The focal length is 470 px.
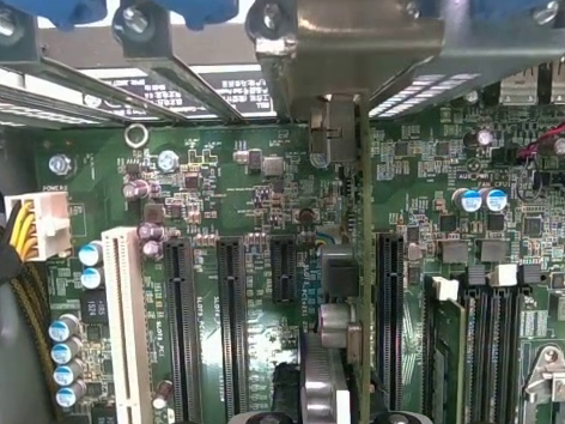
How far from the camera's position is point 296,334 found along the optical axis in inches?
7.38

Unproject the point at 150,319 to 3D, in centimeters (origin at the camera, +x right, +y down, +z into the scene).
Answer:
(-5.2, 4.3, 18.7)

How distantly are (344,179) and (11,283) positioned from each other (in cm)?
12.8

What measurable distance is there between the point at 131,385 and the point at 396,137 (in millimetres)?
139

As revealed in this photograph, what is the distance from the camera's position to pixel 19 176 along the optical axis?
185 millimetres

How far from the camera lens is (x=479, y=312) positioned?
0.593ft

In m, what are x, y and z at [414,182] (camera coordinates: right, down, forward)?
(0.051, -0.011, 0.181)

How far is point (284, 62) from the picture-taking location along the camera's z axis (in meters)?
0.079

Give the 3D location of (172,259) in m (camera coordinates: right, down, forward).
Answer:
(-0.042, 0.018, 0.180)

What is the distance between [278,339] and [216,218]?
0.054 meters

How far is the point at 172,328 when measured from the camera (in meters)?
0.186

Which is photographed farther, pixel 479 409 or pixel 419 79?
pixel 479 409

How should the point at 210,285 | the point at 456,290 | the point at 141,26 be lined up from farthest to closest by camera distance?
the point at 210,285
the point at 456,290
the point at 141,26

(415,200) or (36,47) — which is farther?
(415,200)

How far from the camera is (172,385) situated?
0.619 feet

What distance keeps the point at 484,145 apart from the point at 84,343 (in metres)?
0.171

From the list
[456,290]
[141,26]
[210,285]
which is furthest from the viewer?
[210,285]

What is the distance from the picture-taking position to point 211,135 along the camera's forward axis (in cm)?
18.1

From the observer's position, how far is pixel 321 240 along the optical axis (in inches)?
7.18

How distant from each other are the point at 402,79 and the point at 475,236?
0.367ft

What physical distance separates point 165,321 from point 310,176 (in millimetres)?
81

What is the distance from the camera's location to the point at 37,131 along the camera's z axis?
18.2 centimetres

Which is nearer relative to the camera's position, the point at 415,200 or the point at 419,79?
the point at 419,79
